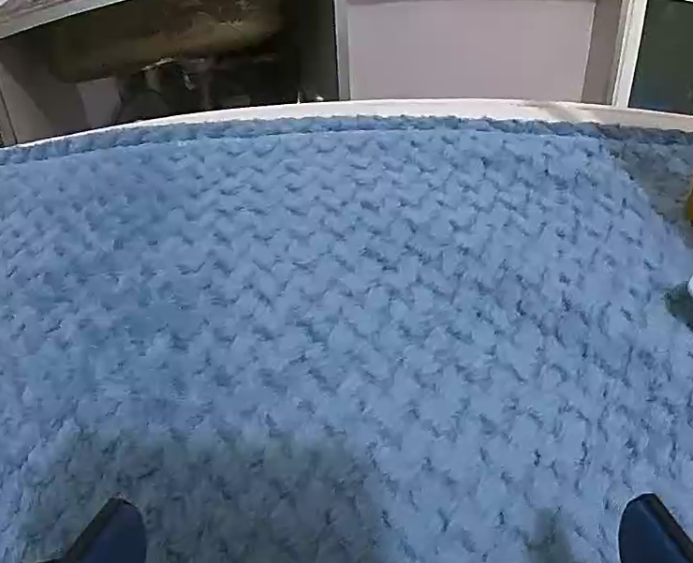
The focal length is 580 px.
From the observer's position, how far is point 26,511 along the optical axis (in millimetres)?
139

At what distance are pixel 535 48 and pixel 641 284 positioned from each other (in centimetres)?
101.6

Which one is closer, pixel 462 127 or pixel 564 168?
pixel 564 168

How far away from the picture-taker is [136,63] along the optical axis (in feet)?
2.965

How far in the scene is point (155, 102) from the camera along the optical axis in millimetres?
1288

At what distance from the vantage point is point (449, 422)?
158 millimetres

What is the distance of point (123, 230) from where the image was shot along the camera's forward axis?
9.33 inches

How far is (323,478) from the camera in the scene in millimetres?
146

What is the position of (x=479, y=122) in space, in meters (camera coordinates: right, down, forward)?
(0.069, -0.085, 0.293)

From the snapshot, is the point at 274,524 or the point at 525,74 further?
the point at 525,74

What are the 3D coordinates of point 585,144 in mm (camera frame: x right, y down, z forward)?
(123, -74, 278)

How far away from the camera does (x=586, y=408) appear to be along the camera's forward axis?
0.158 metres

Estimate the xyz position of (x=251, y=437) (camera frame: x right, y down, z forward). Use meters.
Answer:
(-0.027, 0.043, 0.157)

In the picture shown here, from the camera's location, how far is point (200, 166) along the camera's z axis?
0.274m

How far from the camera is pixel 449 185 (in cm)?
25.0

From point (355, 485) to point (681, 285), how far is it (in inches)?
5.85

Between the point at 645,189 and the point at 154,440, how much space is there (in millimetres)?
237

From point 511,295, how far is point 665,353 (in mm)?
58

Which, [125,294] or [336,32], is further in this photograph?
[336,32]

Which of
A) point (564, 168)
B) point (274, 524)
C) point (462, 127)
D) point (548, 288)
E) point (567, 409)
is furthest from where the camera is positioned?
point (462, 127)

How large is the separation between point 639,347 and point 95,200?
0.793ft

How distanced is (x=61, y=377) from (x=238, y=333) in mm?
63

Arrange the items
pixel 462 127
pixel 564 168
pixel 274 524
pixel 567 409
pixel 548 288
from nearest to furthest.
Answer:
pixel 274 524 → pixel 567 409 → pixel 548 288 → pixel 564 168 → pixel 462 127
